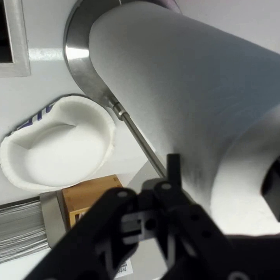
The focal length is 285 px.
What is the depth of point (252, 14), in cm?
45.2
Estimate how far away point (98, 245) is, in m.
0.091
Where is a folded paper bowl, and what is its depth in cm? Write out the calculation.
Pixel: (63, 155)
Edges: (36, 115), (82, 181)
Size in pixels = √((82 - 36)² + (181 - 115)²) = 80 px
True size ≈ 11.2 cm
Depth = focal length × true size / size in pixels = 285 × 11.2 / 80 = 39.9 cm
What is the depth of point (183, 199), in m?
0.113
